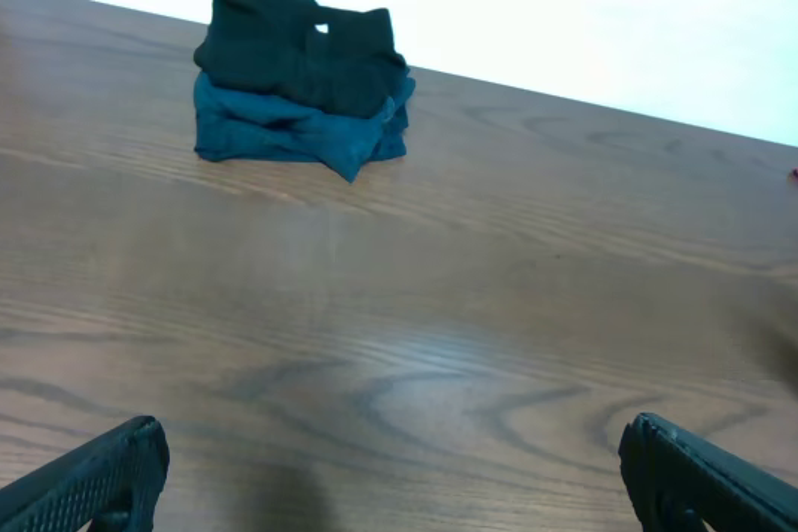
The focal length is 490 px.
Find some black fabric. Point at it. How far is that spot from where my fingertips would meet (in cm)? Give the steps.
Where the fingertips would meet: at (393, 440), depth: about 9.5 cm
Black fabric: at (265, 54), depth: about 50.6 cm
Ahead = object depth - fingertip depth = 50.6 - 9.5 = 41.1 cm
Right of the fingertips: about -13.8 cm
Down from the fingertips: about -25.9 cm
Total distance = sqrt(ahead^2 + right^2 + down^2) = sqrt(41.1^2 + (-13.8)^2 + (-25.9)^2) = 50.5 cm
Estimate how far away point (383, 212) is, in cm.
53.8
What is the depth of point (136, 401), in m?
0.360
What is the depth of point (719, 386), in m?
0.481
